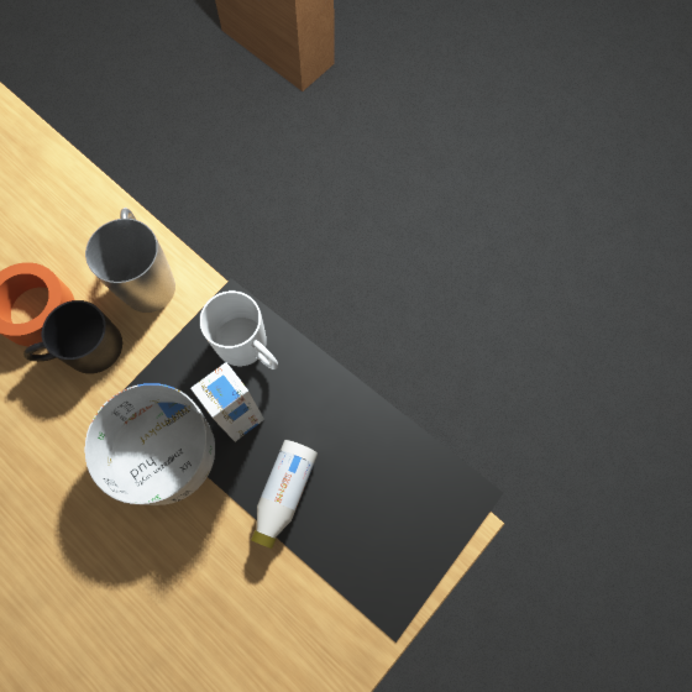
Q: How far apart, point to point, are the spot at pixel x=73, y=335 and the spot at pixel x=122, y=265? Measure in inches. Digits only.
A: 5
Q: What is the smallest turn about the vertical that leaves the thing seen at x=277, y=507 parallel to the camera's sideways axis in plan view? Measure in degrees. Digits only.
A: 69
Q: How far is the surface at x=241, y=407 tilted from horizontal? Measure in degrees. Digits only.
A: 90
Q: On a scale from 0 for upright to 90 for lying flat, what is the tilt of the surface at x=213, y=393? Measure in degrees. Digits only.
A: 90
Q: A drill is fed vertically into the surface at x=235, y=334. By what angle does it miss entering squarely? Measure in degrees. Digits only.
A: 0
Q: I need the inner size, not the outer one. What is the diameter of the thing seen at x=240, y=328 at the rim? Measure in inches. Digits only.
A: 3
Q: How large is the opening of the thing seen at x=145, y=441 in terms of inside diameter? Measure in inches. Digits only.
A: 6
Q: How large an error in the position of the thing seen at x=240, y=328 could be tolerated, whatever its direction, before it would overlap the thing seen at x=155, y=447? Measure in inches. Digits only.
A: 3
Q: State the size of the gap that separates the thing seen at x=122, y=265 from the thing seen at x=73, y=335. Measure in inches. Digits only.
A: 1
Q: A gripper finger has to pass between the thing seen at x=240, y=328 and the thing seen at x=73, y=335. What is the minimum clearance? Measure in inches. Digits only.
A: 5
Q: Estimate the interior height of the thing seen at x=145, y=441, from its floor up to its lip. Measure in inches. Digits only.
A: 3
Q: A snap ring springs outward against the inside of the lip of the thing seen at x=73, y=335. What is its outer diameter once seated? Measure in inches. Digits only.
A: 3
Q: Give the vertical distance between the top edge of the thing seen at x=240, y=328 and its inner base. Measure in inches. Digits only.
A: 3
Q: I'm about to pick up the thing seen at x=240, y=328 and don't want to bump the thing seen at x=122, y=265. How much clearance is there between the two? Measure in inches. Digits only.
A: 3
